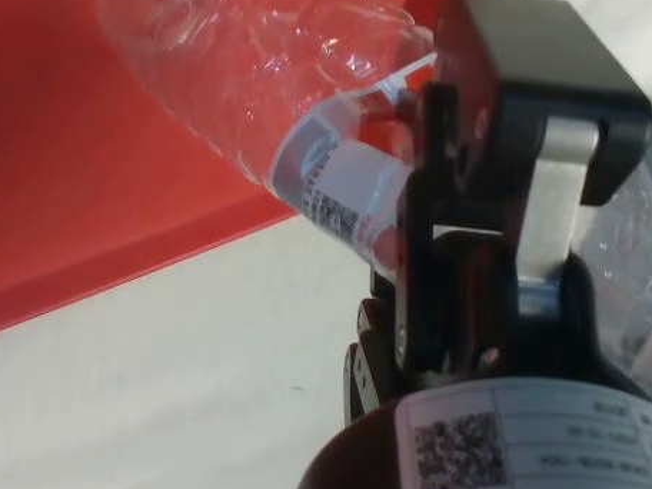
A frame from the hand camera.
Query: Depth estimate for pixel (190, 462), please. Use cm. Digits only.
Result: 54.3
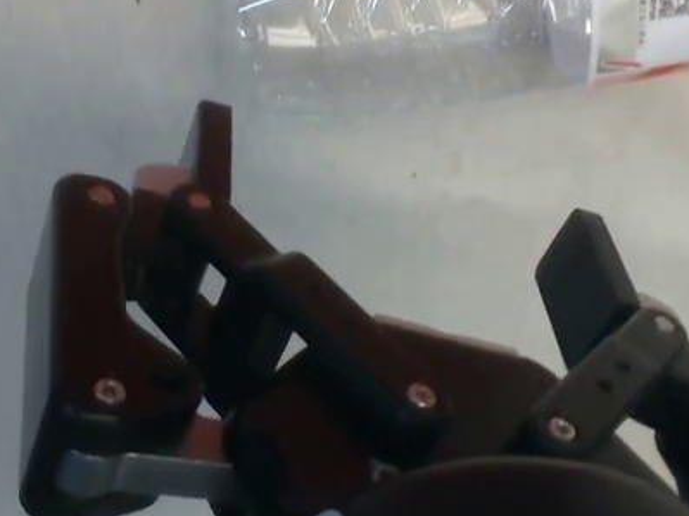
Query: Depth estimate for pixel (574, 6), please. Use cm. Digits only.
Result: 33.1
